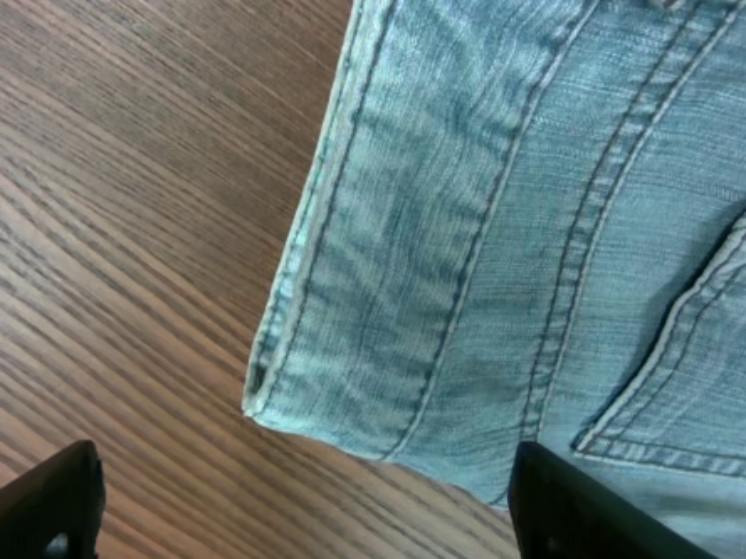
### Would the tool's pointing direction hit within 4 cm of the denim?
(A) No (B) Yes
A

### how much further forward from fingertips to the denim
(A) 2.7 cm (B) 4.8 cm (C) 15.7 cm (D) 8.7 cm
D

